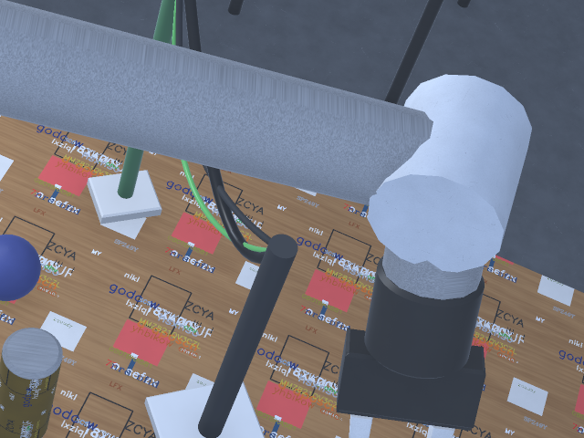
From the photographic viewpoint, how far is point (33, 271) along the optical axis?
136.8cm

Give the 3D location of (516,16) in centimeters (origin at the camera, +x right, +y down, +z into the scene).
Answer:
(50.0, -45.1, 308.9)

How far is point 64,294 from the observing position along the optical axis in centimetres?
142.1

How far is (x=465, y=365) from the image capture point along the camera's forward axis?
2.878ft

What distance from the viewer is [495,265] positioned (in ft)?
5.20

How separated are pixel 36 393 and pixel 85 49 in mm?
562

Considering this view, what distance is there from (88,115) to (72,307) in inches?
27.40

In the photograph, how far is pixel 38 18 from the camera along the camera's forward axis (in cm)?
73.7

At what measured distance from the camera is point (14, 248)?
135.9 centimetres

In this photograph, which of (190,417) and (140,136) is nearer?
(140,136)

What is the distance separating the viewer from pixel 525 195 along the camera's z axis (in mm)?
2765

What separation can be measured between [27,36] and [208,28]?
2.12 meters

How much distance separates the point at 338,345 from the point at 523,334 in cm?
21.9

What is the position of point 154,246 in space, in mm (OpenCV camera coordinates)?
(-147, 30, 1485)

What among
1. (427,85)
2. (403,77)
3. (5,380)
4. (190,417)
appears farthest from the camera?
(403,77)

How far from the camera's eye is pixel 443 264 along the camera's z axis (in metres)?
0.81

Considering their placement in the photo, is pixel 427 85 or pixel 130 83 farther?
pixel 427 85
